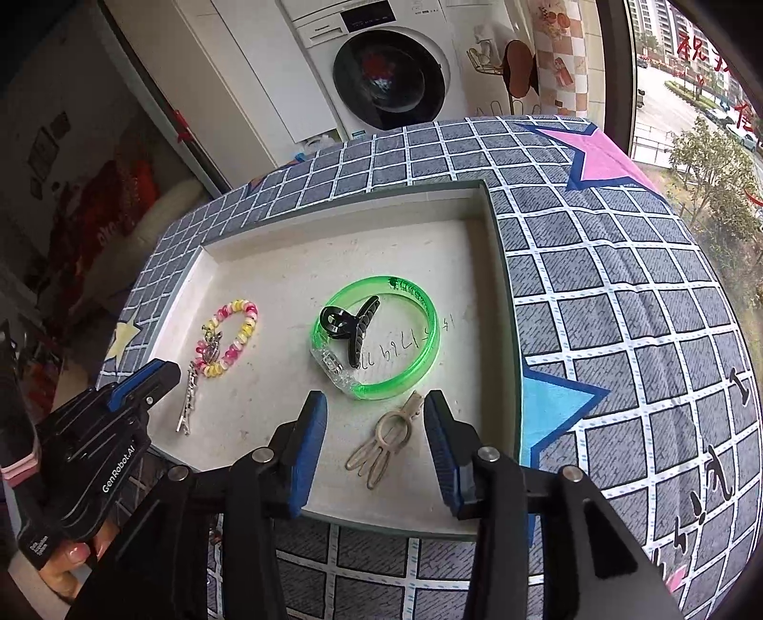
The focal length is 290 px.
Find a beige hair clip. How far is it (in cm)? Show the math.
Pixel: (386, 439)
Edge pixels: (374, 426), (403, 448)
Size in the image = sqrt((403 - 374)^2 + (448 - 426)^2) = 36 px
Actual size ≈ 1.8 cm
Depth = focal length * actual size / size in the image = 290 * 1.8 / 36 = 14.5 cm
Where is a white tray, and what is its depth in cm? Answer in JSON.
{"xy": [501, 267], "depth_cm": 13.9}
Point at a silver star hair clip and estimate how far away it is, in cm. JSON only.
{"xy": [189, 401], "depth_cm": 19.9}
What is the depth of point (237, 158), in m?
0.93
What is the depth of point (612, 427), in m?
0.11
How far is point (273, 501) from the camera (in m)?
0.06
